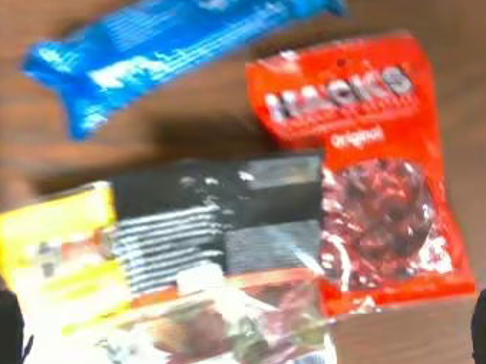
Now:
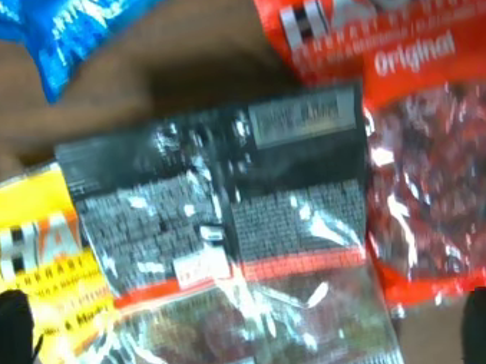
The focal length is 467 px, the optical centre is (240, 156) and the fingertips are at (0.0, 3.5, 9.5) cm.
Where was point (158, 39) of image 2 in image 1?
[168, 101]
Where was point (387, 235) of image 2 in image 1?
[331, 259]
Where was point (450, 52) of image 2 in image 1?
[379, 139]
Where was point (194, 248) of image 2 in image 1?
[196, 263]
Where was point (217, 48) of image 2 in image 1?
[213, 113]
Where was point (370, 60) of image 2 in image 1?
[328, 137]
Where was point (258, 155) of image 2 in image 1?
[253, 196]
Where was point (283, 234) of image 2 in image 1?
[262, 255]
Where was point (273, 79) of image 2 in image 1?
[251, 140]
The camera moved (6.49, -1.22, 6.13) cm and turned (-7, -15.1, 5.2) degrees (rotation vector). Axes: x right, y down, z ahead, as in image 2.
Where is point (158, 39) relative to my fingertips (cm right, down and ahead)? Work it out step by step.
In image 1: (168, 101)
Lens distortion: small
Without the rotation = (168, 101) rotated by (7, 15.1, -5.2) degrees = (284, 44)
Disparity in x = 284 - 158 = 126 px
Pixels from centre = 284 - 240 = 44 px
Depth = (focal length * move right - pixels from centre * move ahead) / disparity = (467 * 6.49 - 44 * 6.13) / 126 = (3030.83 - 269.72) / 126 = 2761.11 / 126 = 21.9 cm
Right of the camera = (x - centre x) * depth / focal length = (158 - 240) * 21.9 / 467 = -3.8 cm
Down from the camera = (y - centre y) * depth / focal length = (39 - 156) * 21.9 / 467 = -5.5 cm
Offset = (right, down, depth) - fingertips = (-3.8, -5.5, 21.9) - (0.0, 3.5, 9.5) = (-3.8, -9.0, 12.4) cm
Between the fingers? no
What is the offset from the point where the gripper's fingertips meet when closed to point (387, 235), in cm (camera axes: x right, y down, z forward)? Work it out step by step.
In image 1: (331, 259)
Lens distortion: small
Without the rotation = (331, 259) rotated by (7, 15.1, -5.2) degrees = (473, 192)
Disparity in x = 473 - 387 = 86 px
Pixels from centre = 473 - 240 = 233 px
Depth = (focal length * move right - pixels from centre * move ahead) / disparity = (467 * 6.49 - 233 * 6.13) / 86 = (3030.83 - 1428.29) / 86 = 1602.54 / 86 = 18.6 cm
Right of the camera = (x - centre x) * depth / focal length = (387 - 240) * 18.6 / 467 = 5.9 cm
Down from the camera = (y - centre y) * depth / focal length = (235 - 156) * 18.6 / 467 = 3.1 cm
Offset = (right, down, depth) - fingertips = (5.9, 3.1, 18.6) - (0.0, 3.5, 9.5) = (5.9, -0.4, 9.1) cm
Between the fingers? no
